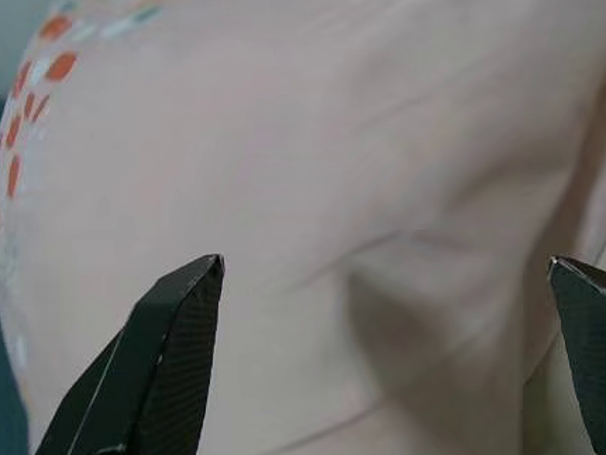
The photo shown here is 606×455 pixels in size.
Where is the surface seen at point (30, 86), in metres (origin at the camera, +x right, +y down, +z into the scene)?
(-0.178, -0.093, 0.378)

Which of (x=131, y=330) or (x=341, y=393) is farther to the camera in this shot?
(x=341, y=393)

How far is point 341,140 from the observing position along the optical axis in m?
0.161

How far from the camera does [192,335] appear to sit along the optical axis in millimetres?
93

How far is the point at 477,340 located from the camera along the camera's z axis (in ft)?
0.511

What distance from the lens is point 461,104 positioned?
156 millimetres

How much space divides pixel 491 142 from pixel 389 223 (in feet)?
0.123

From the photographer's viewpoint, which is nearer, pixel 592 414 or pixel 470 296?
pixel 592 414

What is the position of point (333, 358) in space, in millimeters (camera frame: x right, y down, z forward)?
(9, 37, 165)

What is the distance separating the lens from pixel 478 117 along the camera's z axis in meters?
0.157

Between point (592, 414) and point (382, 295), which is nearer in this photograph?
point (592, 414)

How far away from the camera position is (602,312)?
0.091m

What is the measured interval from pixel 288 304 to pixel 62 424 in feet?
0.309

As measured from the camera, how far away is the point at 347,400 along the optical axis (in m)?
0.165

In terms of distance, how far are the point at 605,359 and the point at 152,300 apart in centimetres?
7.4

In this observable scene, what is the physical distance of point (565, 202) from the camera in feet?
0.545

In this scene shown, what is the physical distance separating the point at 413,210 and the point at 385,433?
0.213 ft

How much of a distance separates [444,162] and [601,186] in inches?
2.11

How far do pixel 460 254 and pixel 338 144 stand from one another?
0.151ft

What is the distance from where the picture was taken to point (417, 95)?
0.514ft

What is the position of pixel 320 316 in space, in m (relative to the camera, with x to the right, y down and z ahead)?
(0.005, 0.025, 0.165)
